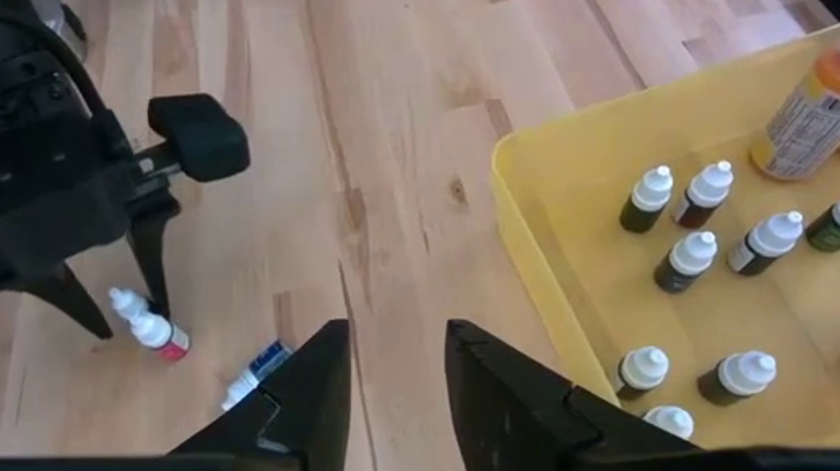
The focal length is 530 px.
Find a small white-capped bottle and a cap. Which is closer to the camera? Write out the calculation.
Small white-capped bottle: pixel (770, 239), depth ≈ 25.5 cm
Cap: pixel (748, 367), depth ≈ 22.8 cm
Depths: 22.8 < 25.5
Answer: cap
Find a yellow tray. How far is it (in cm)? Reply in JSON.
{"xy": [795, 312], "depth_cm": 27.3}
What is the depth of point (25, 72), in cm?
21.9
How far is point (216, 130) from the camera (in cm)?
26.7
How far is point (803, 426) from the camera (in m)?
0.249
